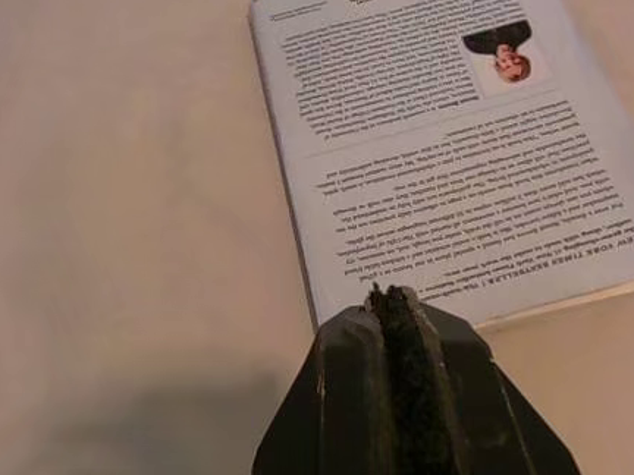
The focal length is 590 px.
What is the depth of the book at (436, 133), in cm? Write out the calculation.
Real size ≈ 14.9 cm
Opposite edges: (282, 169), (614, 93)
Apparent size = √((614 − 282)² + (169 − 93)²) = 341 px
Depth = focal length × real size / apparent size = 590 × 14.9 / 341 = 25.8 cm
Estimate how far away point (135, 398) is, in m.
0.230
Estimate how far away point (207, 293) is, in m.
0.243
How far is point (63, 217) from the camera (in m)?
0.260
